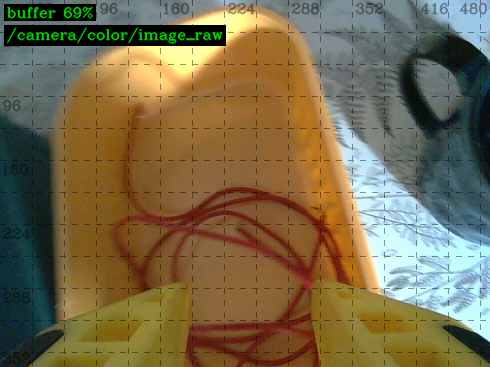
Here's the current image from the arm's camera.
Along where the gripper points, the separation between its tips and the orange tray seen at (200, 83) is 17.8 cm.
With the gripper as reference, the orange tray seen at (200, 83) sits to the left.
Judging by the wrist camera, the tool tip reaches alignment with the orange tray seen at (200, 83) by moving up.
